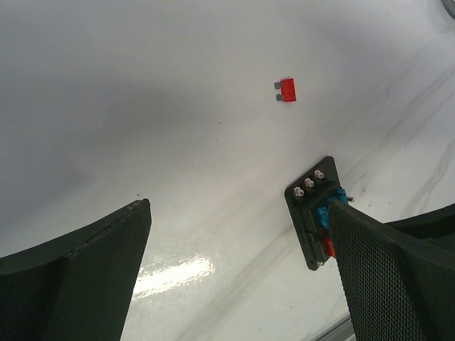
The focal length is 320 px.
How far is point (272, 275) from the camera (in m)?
0.257
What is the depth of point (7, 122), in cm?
14.1
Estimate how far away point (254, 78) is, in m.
0.235
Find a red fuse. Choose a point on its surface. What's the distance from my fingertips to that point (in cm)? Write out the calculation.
Where the fingertips would meet: pixel (225, 203), depth ≈ 15.0 cm
Red fuse: pixel (285, 86), depth ≈ 25.2 cm
Forward = object depth - fingertip depth = 25.2 - 15.0 = 10.2 cm
Right of the fingertips ≈ 4.4 cm
Down from the fingertips ≈ -8.2 cm
Straight-line distance = √(forward² + right² + down²) = √(10.2² + 4.4² + (-8.2)²) = 13.8 cm
